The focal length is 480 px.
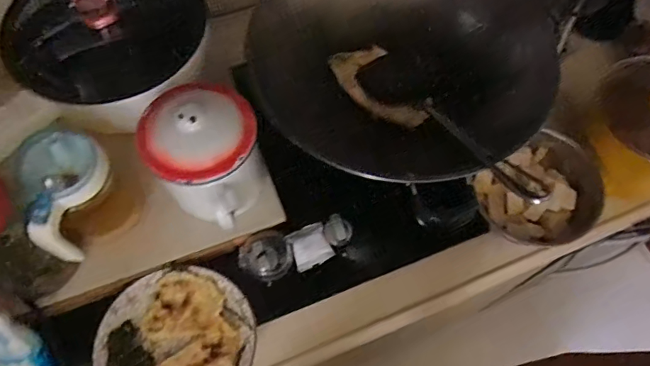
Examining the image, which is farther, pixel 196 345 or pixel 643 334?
pixel 643 334

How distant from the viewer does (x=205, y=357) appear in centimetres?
55.4

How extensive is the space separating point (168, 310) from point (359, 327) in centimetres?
74.9

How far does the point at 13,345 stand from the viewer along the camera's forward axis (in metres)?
0.51

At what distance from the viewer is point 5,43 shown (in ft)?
1.93

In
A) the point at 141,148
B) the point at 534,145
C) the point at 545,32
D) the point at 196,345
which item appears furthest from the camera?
the point at 545,32

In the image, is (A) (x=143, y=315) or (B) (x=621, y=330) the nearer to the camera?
(A) (x=143, y=315)

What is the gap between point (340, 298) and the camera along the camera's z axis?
1241mm

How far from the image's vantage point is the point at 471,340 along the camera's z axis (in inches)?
56.78

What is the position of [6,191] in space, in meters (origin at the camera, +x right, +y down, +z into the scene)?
(-0.312, 0.009, 0.482)

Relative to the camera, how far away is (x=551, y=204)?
0.59m

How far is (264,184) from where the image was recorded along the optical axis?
613mm

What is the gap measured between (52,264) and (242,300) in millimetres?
215

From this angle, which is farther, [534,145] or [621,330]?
[621,330]

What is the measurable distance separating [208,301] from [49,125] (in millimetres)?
265

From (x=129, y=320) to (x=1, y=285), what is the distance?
13.6cm

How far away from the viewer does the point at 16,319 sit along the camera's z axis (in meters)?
0.53

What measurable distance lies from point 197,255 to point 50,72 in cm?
29.1

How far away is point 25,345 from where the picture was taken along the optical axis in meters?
0.52

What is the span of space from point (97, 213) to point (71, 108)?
0.13 metres

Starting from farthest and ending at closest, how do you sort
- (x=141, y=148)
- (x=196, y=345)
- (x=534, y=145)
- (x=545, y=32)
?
(x=545, y=32), (x=534, y=145), (x=196, y=345), (x=141, y=148)

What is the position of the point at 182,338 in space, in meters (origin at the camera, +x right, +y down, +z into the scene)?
(-0.172, 0.188, 0.575)

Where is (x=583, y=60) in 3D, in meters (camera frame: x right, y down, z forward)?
(0.408, -0.192, 0.745)
